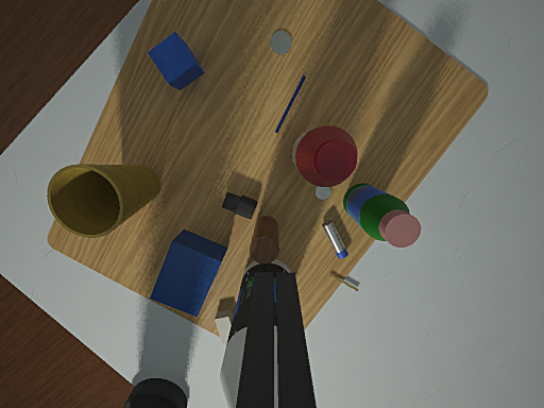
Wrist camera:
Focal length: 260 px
Query: Which is closer: the cup at pixel (97,198), the battery at pixel (335,239)?
Result: the cup
Query: Which is closer: the bottle at pixel (327,156), the cylinder at pixel (265,240)?
Result: the bottle
Query: Which is closer: the plug at pixel (240,205), point (186,384)?
Result: the plug at pixel (240,205)
Query: Tell me how far into the scene the coin at pixel (322,192) sits, measured from the camera.
Result: 31.8 centimeters
Query: what depth is point (67,88) at
Result: 29.7 centimeters
Query: Check: point (169,14) nearer than 10 centimeters to camera? True or false?
Result: false
